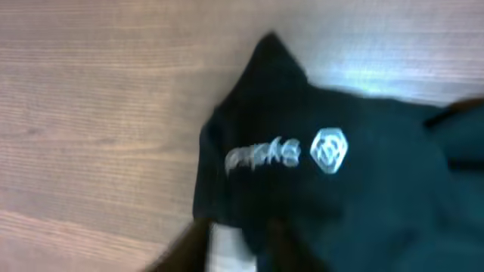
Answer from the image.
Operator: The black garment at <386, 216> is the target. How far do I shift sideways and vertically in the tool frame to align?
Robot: right by 5.3 inches, then down by 3.8 inches
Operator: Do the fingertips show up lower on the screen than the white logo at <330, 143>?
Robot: yes
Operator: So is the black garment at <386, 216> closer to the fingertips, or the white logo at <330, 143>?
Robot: the white logo
